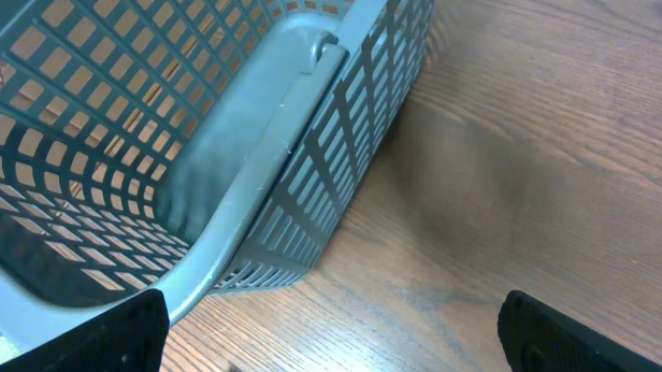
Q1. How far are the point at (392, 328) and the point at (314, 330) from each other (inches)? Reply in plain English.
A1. It comes to 3.3 inches.

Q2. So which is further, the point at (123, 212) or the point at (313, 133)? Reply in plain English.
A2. The point at (123, 212) is the farther one.

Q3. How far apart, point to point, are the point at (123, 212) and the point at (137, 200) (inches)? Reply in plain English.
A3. The distance is about 1.1 inches.

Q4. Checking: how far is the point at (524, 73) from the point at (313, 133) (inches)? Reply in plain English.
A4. Around 14.4 inches, point to point.

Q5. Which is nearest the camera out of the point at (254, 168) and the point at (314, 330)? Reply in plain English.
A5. The point at (254, 168) is closer.

